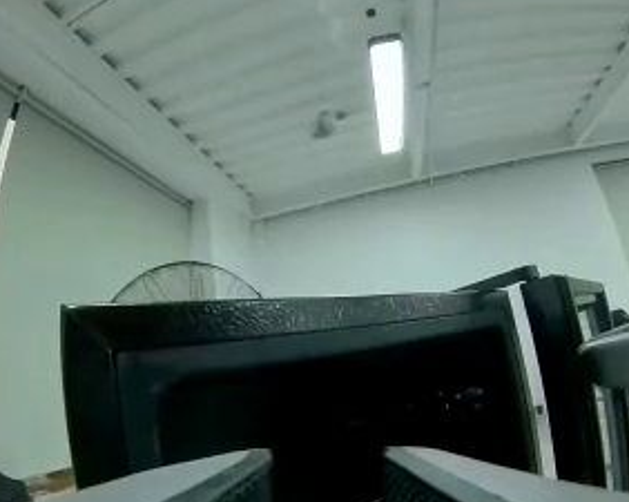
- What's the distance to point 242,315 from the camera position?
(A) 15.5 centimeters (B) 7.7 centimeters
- (A) 15.5 centimeters
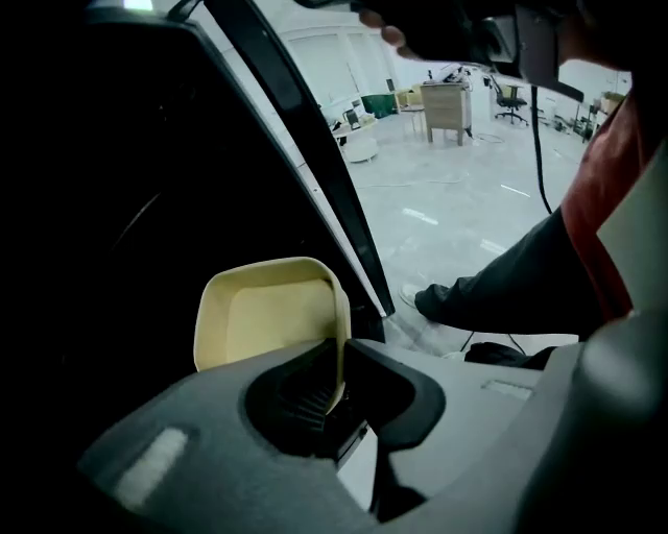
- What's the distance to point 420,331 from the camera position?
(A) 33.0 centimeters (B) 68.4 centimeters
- (B) 68.4 centimeters
